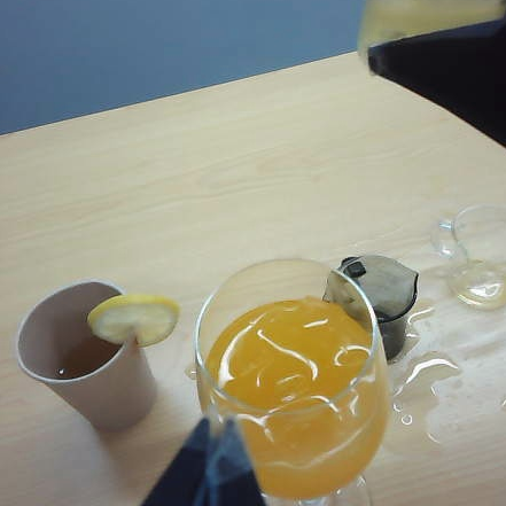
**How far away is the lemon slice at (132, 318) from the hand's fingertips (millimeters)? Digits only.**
232

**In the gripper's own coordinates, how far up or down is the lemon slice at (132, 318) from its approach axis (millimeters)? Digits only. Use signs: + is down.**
119

